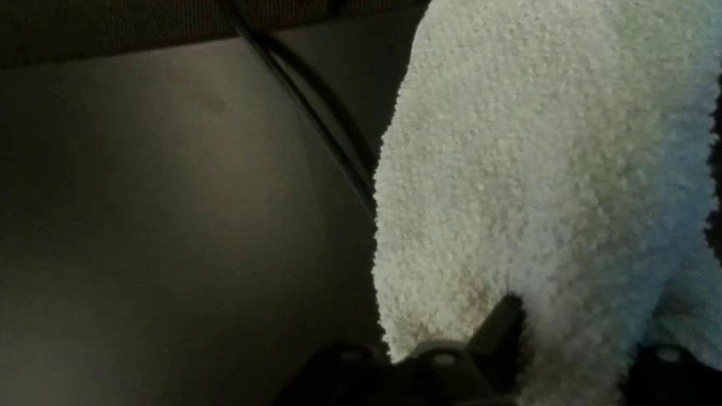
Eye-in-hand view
Q: Identify the one closer to the camera: the surface at x=191, y=316 or the surface at x=372, y=209.
A: the surface at x=372, y=209
Q: Identify the one closer to the camera: the surface at x=183, y=212 or the surface at x=583, y=154.
A: the surface at x=583, y=154
Q: The surface at x=60, y=184 is how far from the camera?
A: about 47.3cm
Q: Can you measure the surface at x=372, y=209 to the surface at x=60, y=184?
A: about 23.0cm
Q: What's the depth of the surface at x=81, y=218 in this frame?
A: about 48.3cm
